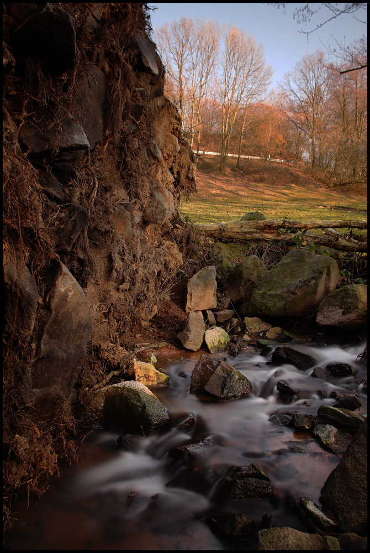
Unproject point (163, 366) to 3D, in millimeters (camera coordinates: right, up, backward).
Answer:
(-285, -1210, -4602)

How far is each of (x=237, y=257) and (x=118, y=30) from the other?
4.88m

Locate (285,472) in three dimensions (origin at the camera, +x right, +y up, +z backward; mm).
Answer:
(838, -1627, -2854)

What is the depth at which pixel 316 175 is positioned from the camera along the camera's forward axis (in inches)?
1127

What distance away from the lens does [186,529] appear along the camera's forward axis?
2377 millimetres

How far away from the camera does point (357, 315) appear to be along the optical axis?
521 cm

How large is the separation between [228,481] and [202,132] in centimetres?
3001

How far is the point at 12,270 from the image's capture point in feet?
8.18

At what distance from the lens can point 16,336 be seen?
256 centimetres

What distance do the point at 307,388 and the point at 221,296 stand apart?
271cm

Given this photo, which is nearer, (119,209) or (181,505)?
(181,505)

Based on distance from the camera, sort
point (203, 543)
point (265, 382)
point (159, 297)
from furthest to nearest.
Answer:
point (159, 297) > point (265, 382) > point (203, 543)

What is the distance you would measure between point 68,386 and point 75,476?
2.31ft

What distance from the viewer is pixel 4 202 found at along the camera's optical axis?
243cm

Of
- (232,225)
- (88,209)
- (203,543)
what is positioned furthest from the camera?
(232,225)

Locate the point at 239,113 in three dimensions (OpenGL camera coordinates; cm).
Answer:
(467, 1396, -2947)

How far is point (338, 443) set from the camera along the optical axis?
10.4ft

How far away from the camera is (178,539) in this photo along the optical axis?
2289 mm

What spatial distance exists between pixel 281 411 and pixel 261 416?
0.89 ft

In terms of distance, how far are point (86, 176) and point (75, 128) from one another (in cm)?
57

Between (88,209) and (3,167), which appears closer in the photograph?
(3,167)

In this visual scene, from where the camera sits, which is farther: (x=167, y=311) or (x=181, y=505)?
(x=167, y=311)

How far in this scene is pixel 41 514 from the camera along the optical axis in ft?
7.91
